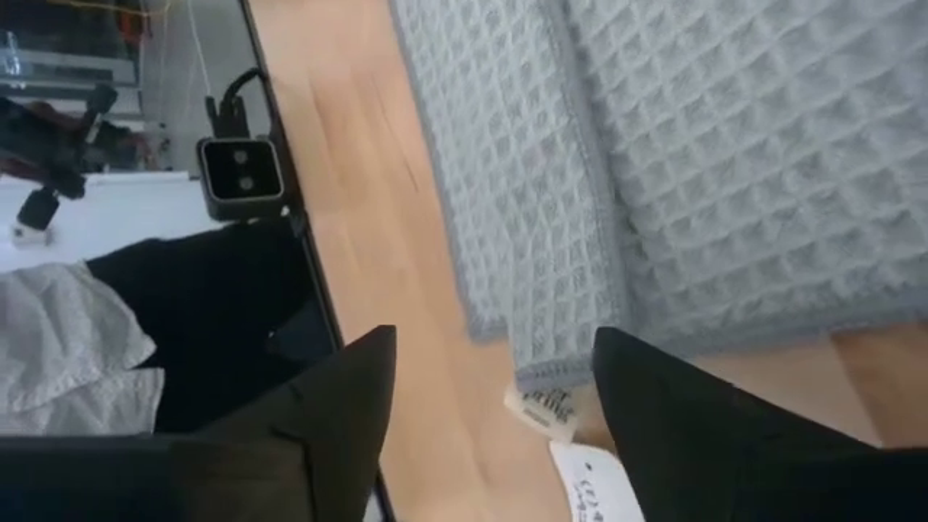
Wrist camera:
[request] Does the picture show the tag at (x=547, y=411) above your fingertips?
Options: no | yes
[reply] no
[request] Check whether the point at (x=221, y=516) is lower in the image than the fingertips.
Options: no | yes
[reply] yes
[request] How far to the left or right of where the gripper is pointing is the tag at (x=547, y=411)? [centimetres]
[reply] Right: 1.8 centimeters.
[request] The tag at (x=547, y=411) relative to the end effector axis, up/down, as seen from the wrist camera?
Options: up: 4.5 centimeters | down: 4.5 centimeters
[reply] down: 4.5 centimeters
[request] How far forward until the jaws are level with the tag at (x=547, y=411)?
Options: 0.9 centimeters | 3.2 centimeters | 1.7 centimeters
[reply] 3.2 centimeters
